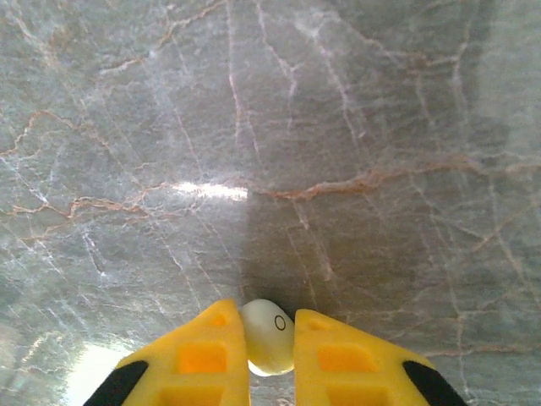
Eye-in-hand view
estimated depth of the mint earbud seen at (267,345)	8 cm
3D dist the surface at (379,301) to the mint earbud seen at (267,345)	3 cm
camera depth of the surface at (379,301)	8 cm
the surface at (96,349) z distance from camera	14 cm
3D distance between the surface at (441,267) and the surface at (512,196)	2 cm
camera-to-surface at (180,199) distance	9 cm
depth at the surface at (441,267)	7 cm
